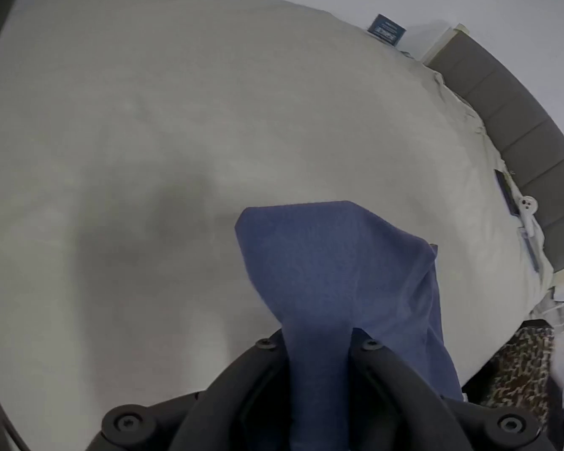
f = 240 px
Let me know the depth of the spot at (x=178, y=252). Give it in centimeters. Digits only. 17.6
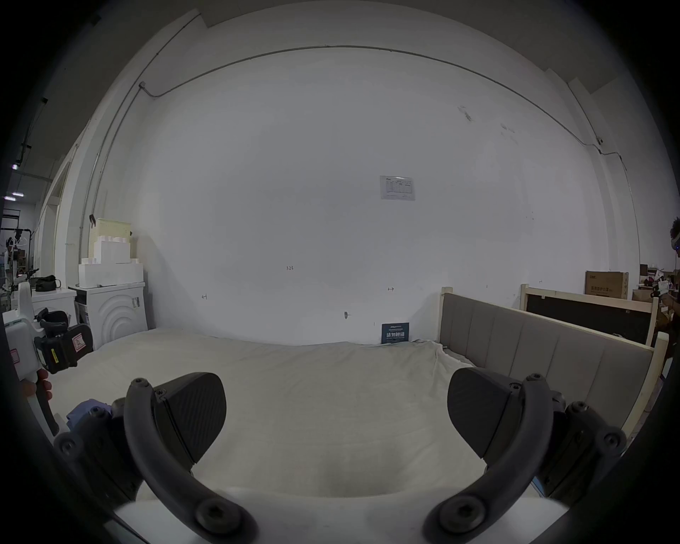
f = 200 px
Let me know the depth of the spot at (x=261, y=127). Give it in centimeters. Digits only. 115.5
